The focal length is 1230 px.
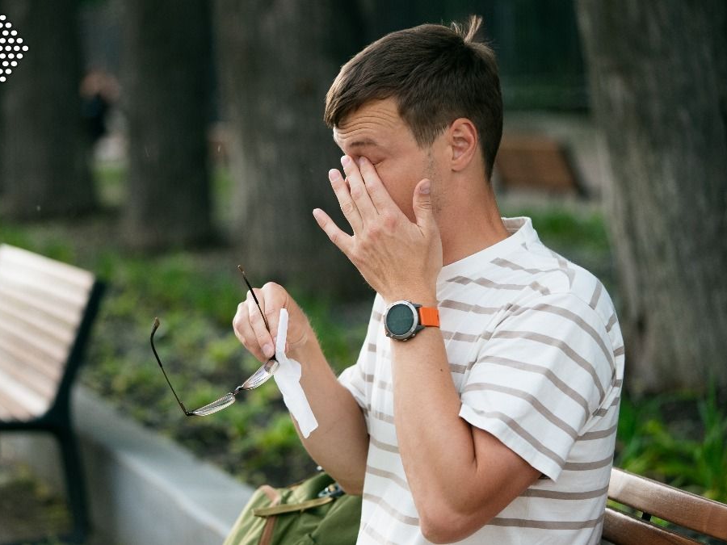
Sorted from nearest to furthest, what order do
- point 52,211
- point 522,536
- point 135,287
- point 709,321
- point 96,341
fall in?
point 522,536 → point 709,321 → point 96,341 → point 135,287 → point 52,211

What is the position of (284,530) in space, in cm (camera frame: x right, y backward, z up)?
(-17, -265, -56)

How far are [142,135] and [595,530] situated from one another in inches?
380

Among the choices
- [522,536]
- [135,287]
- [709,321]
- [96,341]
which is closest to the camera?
[522,536]

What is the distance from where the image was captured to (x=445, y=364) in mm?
2032

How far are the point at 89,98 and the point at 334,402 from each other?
87.1 ft

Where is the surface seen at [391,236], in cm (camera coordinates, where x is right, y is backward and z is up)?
(5, -205, 6)

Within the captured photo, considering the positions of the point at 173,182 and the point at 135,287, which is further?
the point at 173,182

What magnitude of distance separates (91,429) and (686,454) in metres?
2.39

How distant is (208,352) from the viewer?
6.75 metres

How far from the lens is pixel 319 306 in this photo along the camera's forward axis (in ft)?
24.9

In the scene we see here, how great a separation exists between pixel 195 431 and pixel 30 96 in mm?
9227

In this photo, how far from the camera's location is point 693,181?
5.01m

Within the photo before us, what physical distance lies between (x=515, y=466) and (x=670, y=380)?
3.37 meters

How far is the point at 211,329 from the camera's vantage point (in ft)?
24.1

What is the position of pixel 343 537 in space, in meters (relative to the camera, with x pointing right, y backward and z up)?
(-0.04, -2.60, -0.56)

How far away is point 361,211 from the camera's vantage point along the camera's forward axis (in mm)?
2084

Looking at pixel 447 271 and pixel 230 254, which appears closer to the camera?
pixel 447 271

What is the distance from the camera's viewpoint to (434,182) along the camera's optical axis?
2158mm

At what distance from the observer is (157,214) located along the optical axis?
445 inches

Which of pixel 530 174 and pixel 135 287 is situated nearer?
pixel 135 287

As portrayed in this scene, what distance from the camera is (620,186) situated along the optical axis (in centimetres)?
524

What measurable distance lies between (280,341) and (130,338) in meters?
5.37
